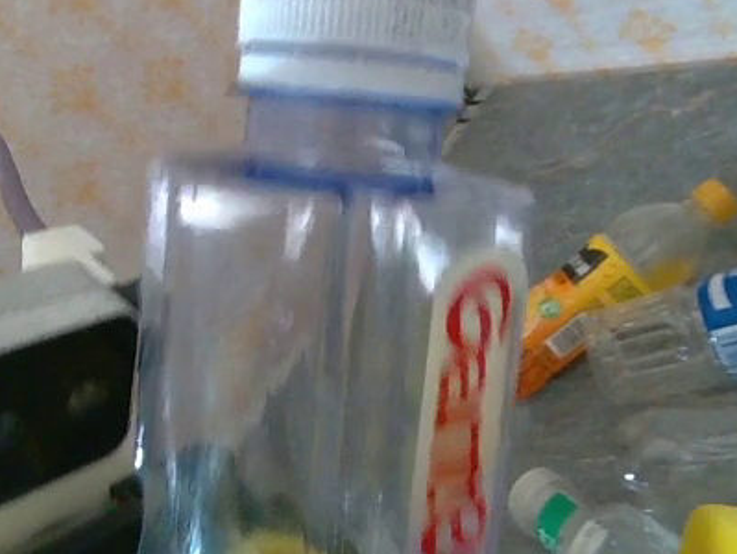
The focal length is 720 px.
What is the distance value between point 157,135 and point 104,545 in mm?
644

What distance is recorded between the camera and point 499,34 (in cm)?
81.4

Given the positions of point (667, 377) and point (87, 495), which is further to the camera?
point (667, 377)

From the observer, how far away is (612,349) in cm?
45.7

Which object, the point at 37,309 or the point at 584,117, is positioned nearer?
the point at 37,309

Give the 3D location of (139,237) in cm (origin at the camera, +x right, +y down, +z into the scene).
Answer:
(-24.5, -4.2, 75.7)

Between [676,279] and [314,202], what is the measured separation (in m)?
0.463

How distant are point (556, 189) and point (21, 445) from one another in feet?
1.991

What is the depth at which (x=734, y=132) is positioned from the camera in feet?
1.928

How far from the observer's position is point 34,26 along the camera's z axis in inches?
26.11

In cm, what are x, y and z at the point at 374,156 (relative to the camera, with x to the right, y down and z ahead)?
(0.1, -1.6, 9.3)

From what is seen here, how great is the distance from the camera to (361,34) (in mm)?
89

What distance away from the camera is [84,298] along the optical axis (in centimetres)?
14.4

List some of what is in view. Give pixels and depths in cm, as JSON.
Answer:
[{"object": "white cap", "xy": [355, 6], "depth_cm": 8.8}]

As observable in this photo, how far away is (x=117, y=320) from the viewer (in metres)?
0.144

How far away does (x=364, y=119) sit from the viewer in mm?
92

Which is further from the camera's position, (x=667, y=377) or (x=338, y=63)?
(x=667, y=377)

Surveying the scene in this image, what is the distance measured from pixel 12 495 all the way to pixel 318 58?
4.45 inches
